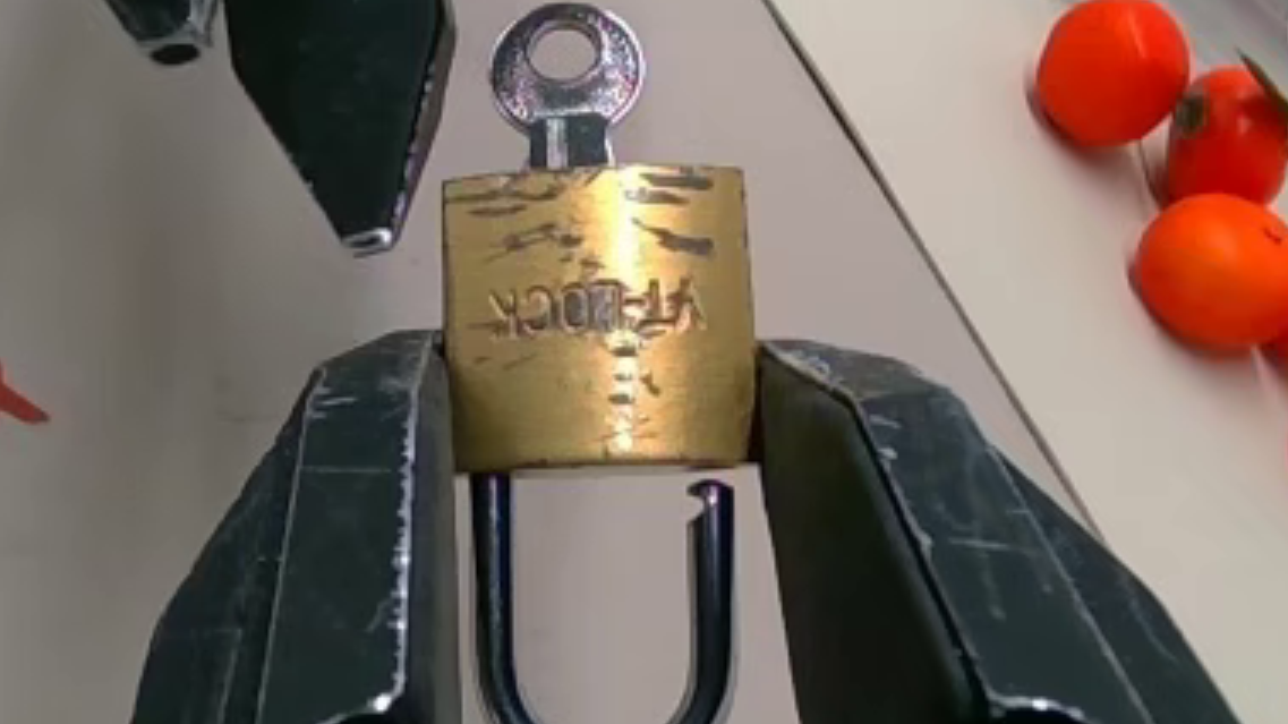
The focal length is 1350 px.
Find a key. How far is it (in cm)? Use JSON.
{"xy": [559, 90], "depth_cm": 11.8}
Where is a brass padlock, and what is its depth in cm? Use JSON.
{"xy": [603, 314], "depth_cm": 10.5}
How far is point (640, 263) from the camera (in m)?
0.106
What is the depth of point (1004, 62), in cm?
40.9
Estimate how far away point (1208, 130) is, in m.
0.370
